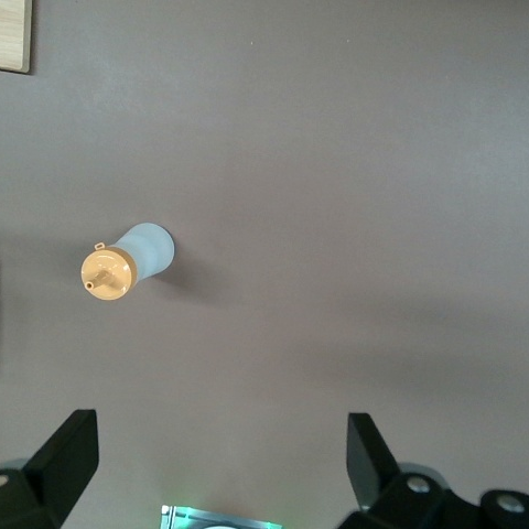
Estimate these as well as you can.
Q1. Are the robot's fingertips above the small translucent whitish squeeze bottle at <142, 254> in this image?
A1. no

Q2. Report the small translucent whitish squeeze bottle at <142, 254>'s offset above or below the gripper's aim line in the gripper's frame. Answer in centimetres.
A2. 3.6 centimetres up

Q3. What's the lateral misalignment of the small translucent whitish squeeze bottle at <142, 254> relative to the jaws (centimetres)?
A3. 11.2 centimetres left

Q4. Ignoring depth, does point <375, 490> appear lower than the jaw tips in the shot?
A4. yes

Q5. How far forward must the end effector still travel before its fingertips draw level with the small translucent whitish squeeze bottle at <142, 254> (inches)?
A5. 12.9 inches

